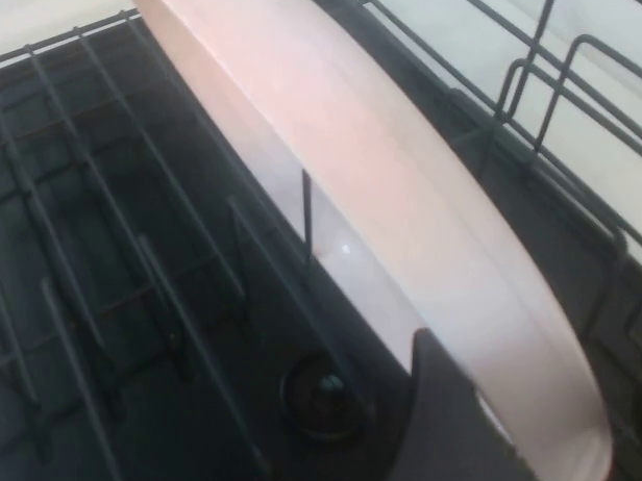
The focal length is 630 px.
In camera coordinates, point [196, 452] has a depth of 23.8cm.
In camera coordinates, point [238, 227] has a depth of 29.6cm.
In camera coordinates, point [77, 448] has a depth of 23.8cm.
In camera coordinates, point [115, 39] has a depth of 37.8cm.
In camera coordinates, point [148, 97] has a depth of 35.1cm.
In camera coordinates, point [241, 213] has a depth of 29.6cm.
